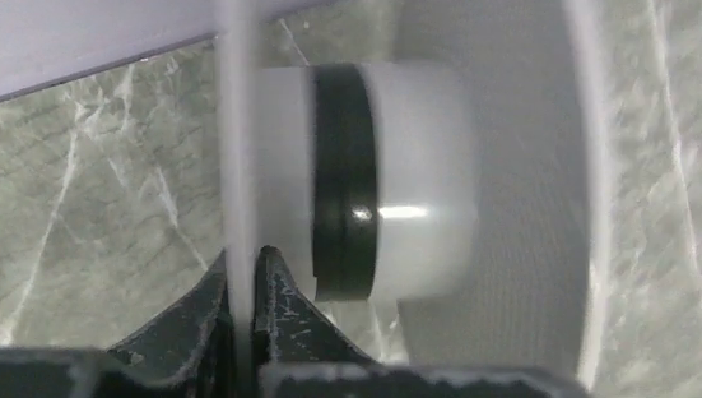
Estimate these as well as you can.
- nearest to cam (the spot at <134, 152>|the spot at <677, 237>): The spot at <134, 152>
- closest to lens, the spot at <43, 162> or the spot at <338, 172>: The spot at <338, 172>
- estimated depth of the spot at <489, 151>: 16 centimeters
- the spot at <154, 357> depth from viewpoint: 7 centimeters
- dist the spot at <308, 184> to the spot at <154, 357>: 9 centimeters
